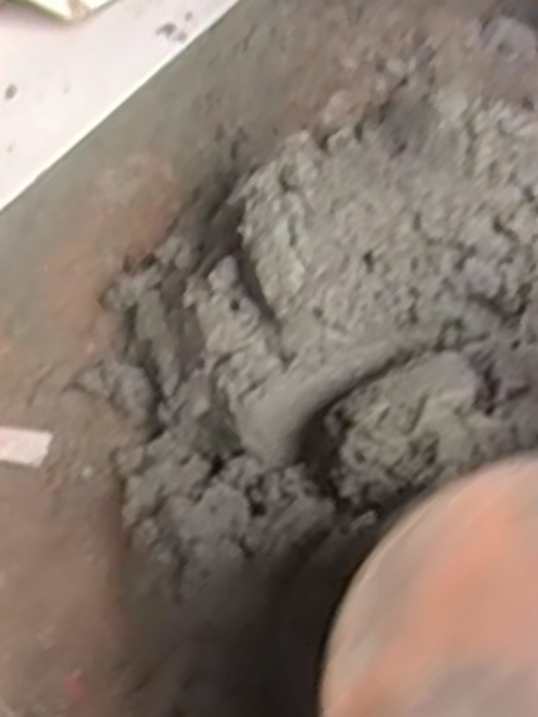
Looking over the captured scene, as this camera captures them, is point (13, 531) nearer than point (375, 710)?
No

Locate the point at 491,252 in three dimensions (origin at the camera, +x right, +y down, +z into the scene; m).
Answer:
(0.145, -0.069, 0.684)

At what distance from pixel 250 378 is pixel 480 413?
14.5 cm

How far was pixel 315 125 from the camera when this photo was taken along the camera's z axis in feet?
2.980

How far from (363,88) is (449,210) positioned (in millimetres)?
267

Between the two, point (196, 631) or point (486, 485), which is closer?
point (486, 485)

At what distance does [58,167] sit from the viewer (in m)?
0.838

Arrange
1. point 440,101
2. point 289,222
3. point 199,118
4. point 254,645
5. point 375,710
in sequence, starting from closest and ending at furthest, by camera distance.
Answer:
1. point 375,710
2. point 254,645
3. point 289,222
4. point 440,101
5. point 199,118

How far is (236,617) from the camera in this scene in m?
0.612

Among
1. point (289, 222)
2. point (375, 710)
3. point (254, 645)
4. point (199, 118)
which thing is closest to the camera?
point (375, 710)

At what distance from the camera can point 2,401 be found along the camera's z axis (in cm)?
74.3

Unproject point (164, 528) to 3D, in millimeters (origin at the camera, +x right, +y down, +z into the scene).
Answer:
(-63, 102, 627)

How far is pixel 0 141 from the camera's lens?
2.716 ft

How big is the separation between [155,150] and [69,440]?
27.4cm

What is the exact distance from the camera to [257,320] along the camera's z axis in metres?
0.685

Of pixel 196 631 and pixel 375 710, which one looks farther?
pixel 196 631

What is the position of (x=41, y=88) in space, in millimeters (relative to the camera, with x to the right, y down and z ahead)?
(-189, -224, 856)

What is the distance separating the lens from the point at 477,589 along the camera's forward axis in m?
0.387

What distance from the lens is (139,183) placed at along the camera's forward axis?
853 millimetres

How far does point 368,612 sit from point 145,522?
264 millimetres

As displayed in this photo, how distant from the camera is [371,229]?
683 millimetres

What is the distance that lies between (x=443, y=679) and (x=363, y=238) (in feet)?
1.145

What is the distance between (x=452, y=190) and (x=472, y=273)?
0.065m
